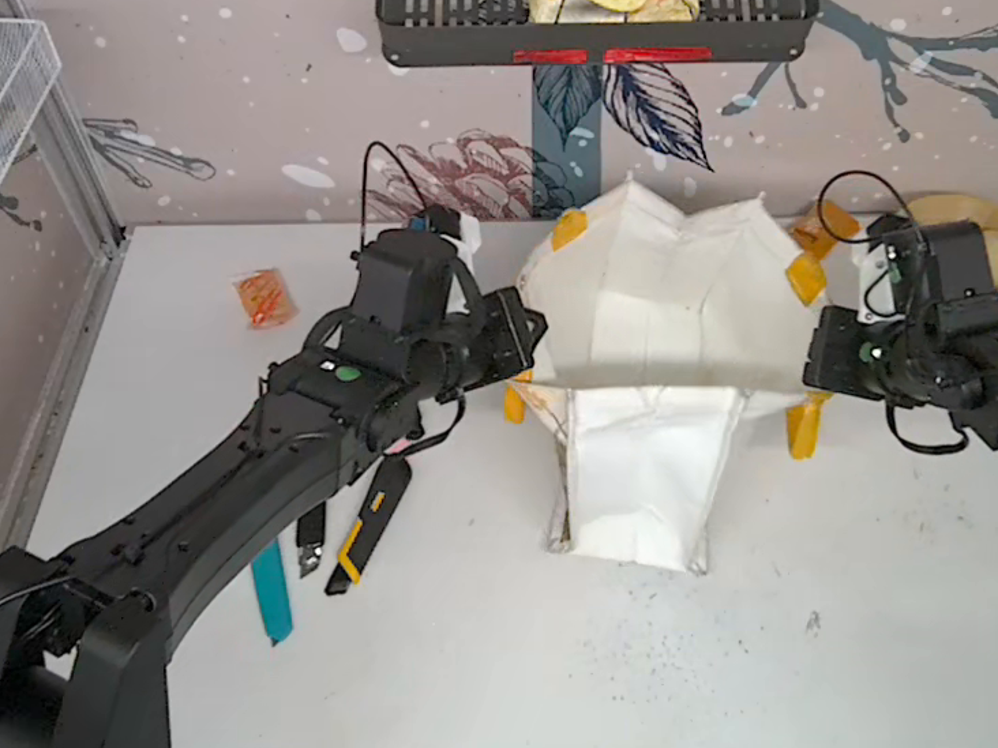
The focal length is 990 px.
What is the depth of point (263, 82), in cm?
113.4
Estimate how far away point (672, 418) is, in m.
0.794
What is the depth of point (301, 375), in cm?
63.1
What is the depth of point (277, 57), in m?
1.105
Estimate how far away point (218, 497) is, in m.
0.524
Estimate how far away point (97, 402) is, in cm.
107.4
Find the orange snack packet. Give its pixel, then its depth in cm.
(266, 300), 113.4 cm
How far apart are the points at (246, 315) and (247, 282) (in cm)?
4.3
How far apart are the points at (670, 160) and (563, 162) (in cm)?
13.2
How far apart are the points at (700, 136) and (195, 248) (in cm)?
63.7
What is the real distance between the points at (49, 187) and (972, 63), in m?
1.089
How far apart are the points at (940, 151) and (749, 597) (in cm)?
63.1
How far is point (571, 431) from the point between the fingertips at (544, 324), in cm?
11.2
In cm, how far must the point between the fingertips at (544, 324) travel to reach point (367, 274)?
23.6
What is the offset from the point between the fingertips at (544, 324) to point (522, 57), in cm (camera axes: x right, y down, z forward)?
-1.9, -24.5, 5.8
